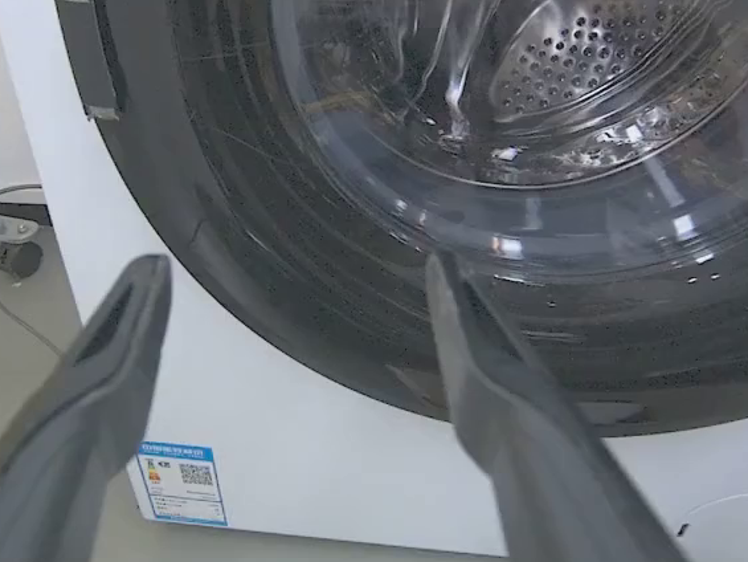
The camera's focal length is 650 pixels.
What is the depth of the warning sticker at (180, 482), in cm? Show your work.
Physical size ~ 6.7 cm
Endpoints: (143, 480), (219, 486)
Apparent size = sqrt((219 - 143)**2 + (486 - 480)**2) = 76 px
Depth = focal length * physical size / apparent size = 650 * 6.7 / 76 = 57.3 cm
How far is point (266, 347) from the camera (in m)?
0.440
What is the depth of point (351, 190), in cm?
38.1
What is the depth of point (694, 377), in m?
0.358
